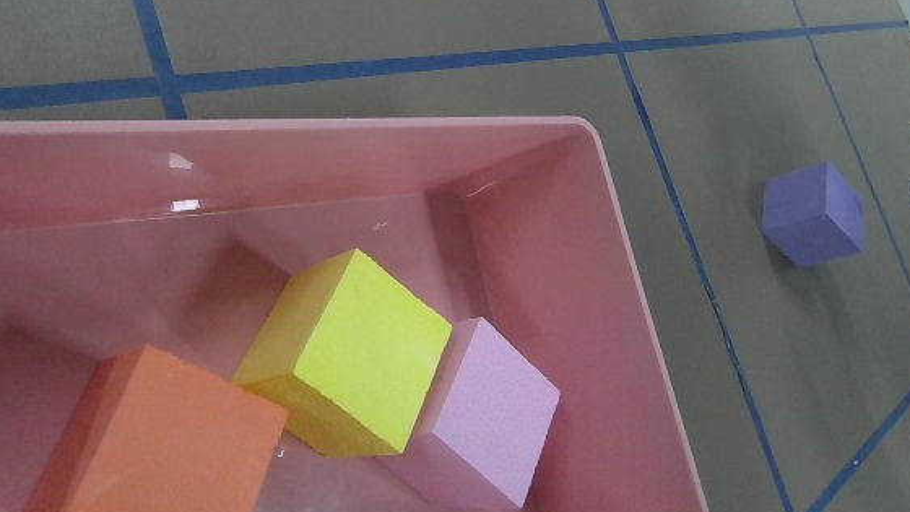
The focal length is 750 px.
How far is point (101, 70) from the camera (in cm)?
34.8
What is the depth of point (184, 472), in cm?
25.7
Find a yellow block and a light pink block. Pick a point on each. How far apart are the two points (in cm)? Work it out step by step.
Yellow block: pixel (346, 348), depth ~ 31.1 cm
Light pink block: pixel (473, 447), depth ~ 33.0 cm
Difference across the image ~ 7.2 cm
Depth difference = 33.0 - 31.1 = 1.9 cm
Distance = sqrt(difference across the image**2 + depth difference**2) = sqrt(7.2**2 + 1.9**2) = 7.4 cm
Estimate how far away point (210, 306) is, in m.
0.341
